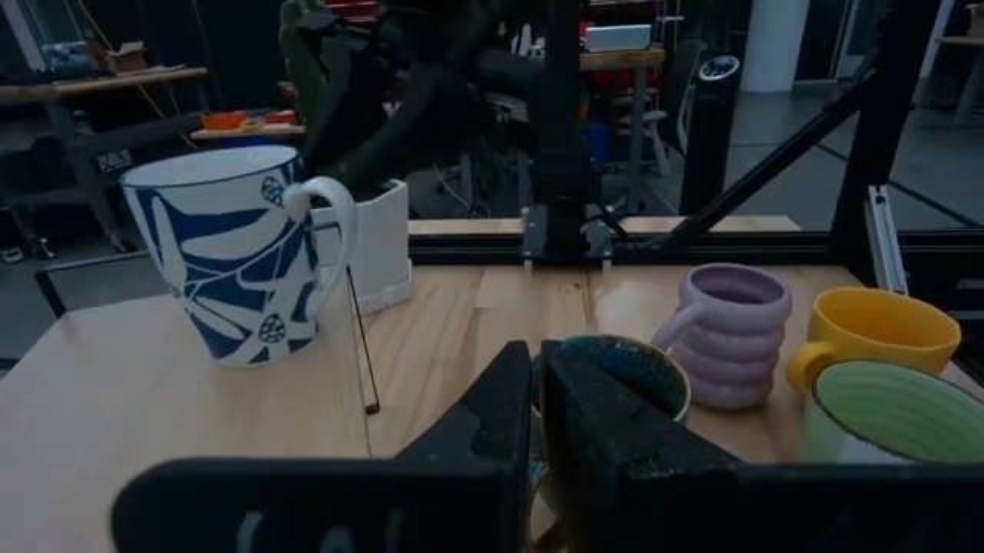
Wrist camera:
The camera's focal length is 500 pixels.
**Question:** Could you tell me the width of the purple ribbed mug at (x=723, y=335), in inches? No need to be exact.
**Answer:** roughly 4 inches

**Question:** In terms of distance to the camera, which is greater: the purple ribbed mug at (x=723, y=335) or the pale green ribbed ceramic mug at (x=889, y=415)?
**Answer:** the purple ribbed mug

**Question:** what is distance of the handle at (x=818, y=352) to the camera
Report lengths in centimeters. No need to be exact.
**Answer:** roughly 36 centimeters

